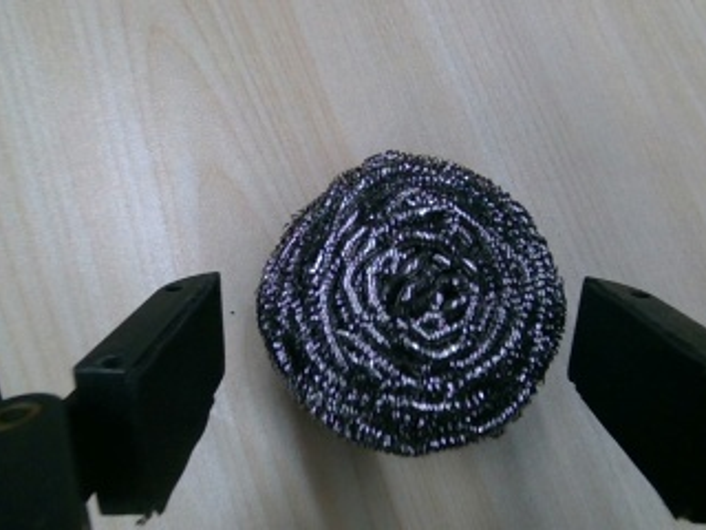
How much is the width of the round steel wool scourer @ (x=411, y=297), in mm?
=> Best guess: 58 mm.
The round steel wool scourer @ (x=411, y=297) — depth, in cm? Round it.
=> 9 cm.
